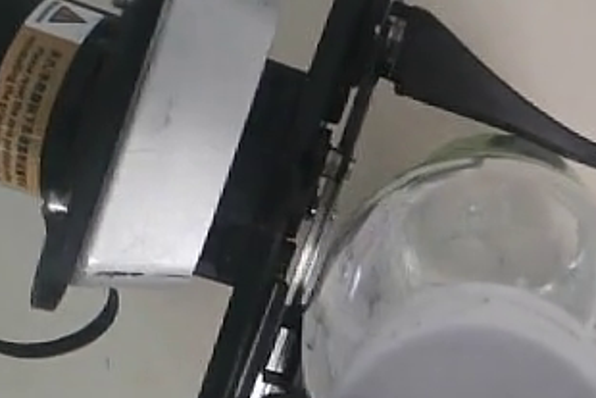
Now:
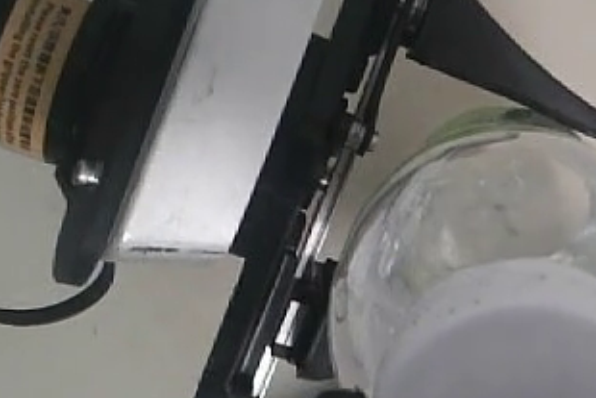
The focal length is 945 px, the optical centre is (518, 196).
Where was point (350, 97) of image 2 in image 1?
[334, 128]
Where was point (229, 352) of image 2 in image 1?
[221, 379]
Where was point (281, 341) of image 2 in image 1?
[272, 368]
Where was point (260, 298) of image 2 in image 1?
[249, 326]
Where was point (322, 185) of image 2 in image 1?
[309, 214]
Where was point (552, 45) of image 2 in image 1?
[544, 75]
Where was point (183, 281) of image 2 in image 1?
[190, 314]
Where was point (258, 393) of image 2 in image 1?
out of view
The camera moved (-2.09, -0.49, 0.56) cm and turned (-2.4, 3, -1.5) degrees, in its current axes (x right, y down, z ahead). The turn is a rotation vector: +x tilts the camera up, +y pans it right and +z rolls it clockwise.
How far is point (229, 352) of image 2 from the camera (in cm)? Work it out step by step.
Match in image 1: (221, 379)
Lens distortion: small
Corrected for the turn = (221, 379) rotated by (2.4, -3, 1.5) degrees = (164, 333)
Disparity in x = 164 − 229 = -65 px
Pixels from centre = 164 − 518 = -354 px
Depth = (focal length × move right − pixels from centre × move ahead) / disparity = (945 × (-2.09) − (-354) × 0.56) / (-65) = (-1975.05 − (-198.24)) / (-65) = -1776.81 / (-65) = 27.3 cm
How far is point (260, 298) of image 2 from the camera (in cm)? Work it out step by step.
Match in image 1: (249, 326)
Lens distortion: small
Corrected for the turn = (249, 326) rotated by (2.4, -3, 1.5) degrees = (193, 280)
Disparity in x = 193 − 260 = -67 px
Pixels from centre = 193 − 518 = -325 px
Depth = (focal length × move right − pixels from centre × move ahead) / disparity = (945 × (-2.09) − (-325) × 0.56) / (-67) = (-1975.05 − (-182)) / (-67) = -1793.05 / (-67) = 26.8 cm
